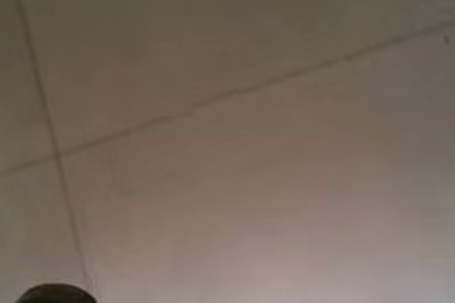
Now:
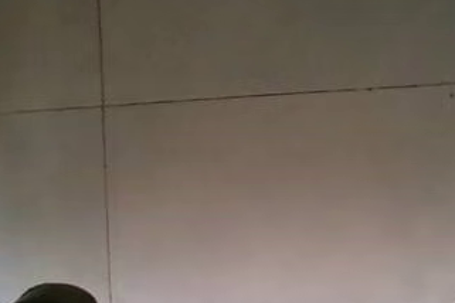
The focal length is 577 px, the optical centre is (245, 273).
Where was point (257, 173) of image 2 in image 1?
[240, 185]
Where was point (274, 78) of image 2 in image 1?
[235, 74]
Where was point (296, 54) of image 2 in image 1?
[255, 41]
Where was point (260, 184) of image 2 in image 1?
[246, 197]
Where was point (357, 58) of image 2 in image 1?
[325, 26]
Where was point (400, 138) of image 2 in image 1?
[397, 103]
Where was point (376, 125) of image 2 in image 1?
[365, 96]
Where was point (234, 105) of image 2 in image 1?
[198, 116]
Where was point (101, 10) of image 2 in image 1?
[34, 53]
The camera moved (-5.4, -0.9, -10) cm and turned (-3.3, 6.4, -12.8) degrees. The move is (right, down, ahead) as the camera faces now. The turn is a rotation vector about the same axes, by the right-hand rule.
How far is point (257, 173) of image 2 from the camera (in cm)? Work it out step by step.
Same point in image 1: (240, 185)
Lens distortion: small
With the camera's turn undone = (240, 185) rotated by (3.3, -6.4, 12.8) degrees = (199, 144)
Shift in x = 199 - 257 = -58 px
Pixels from centre = 199 - 245 = -46 px
Depth = (focal length * move right - pixels from centre * move ahead) / shift = (577 * (-5.4) - (-46) * (-10)) / (-58) = (-3115.8 - 460) / (-58) = -3575.8 / (-58) = 61.7 cm
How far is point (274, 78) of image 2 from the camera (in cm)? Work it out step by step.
Same point in image 1: (235, 74)
Lens distortion: small
With the camera's turn undone = (235, 74) rotated by (3.3, -6.4, 12.8) degrees = (219, 31)
Shift in x = 219 - 274 = -55 px
Pixels from centre = 219 - 245 = -26 px
Depth = (focal length * move right - pixels from centre * move ahead) / shift = (577 * (-5.4) - (-26) * (-10)) / (-55) = (-3115.8 - 260) / (-55) = -3375.8 / (-55) = 61.4 cm
